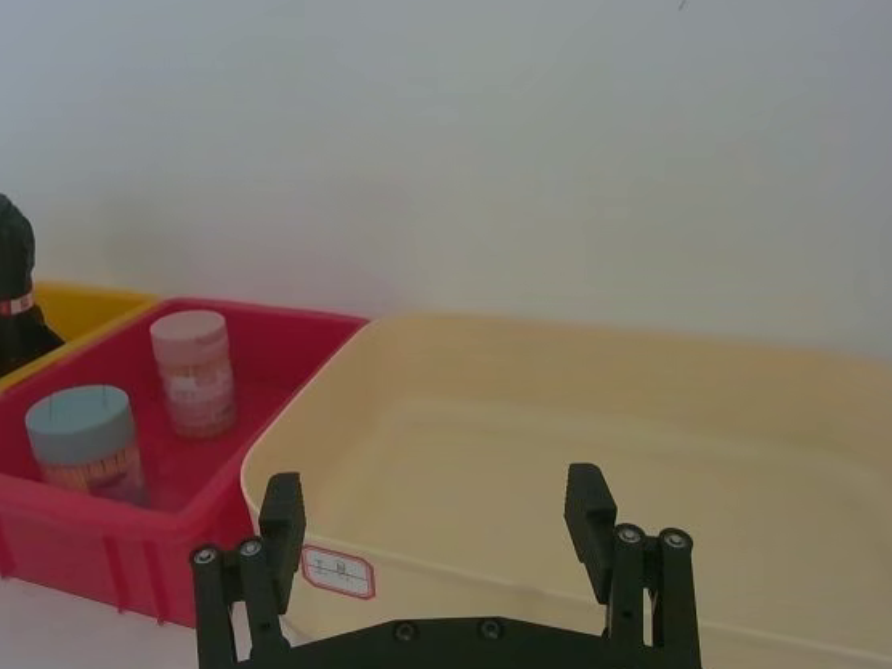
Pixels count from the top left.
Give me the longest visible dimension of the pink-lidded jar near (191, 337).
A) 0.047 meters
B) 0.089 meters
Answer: B) 0.089 meters
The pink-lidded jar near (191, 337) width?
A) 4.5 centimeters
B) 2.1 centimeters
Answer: A) 4.5 centimeters
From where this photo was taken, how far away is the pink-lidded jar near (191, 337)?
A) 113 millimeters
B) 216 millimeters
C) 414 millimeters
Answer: C) 414 millimeters
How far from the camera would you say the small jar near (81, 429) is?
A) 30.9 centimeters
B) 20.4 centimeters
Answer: A) 30.9 centimeters
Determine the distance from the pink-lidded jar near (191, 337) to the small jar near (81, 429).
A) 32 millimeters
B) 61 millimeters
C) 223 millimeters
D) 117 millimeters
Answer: D) 117 millimeters
